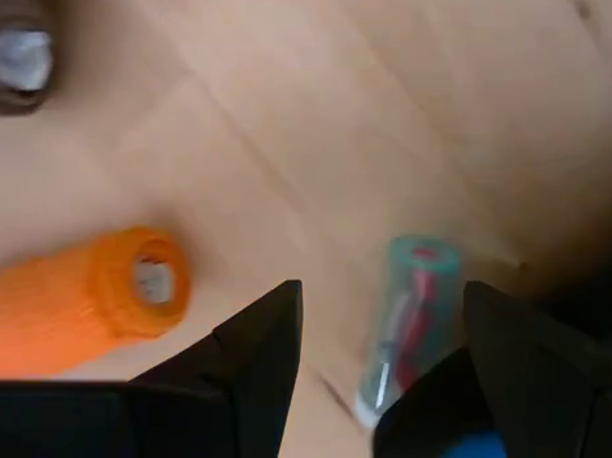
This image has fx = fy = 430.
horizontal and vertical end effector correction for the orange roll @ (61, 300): 0.091 m to the left, 0.006 m down
